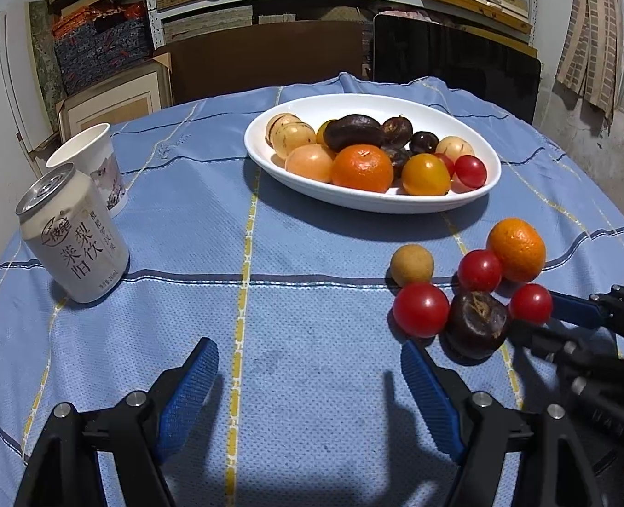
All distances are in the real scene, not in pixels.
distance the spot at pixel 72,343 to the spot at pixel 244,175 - 0.21 m
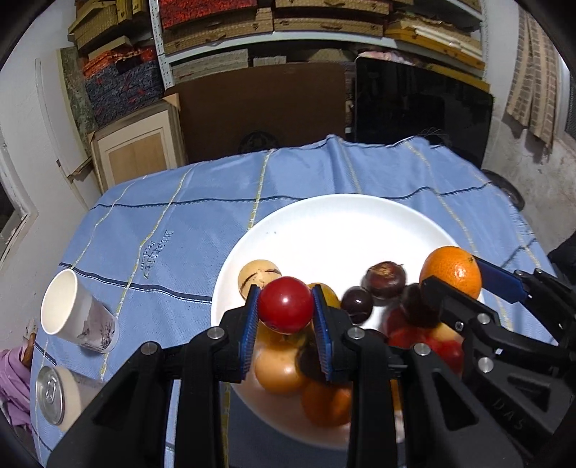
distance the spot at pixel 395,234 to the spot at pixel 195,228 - 0.26 m
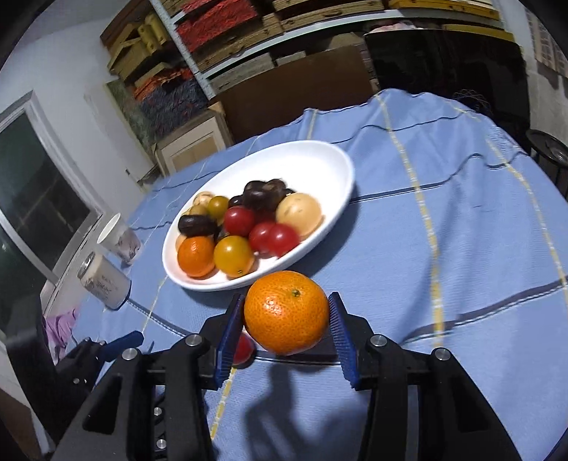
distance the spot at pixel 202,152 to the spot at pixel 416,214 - 1.37 m
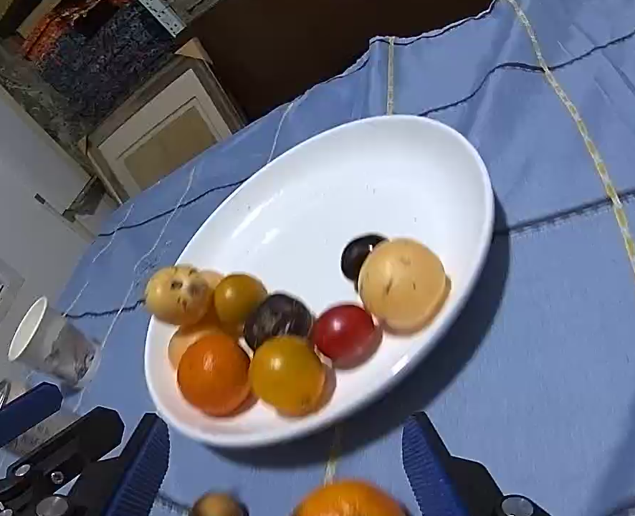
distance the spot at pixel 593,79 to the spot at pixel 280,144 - 0.33 m
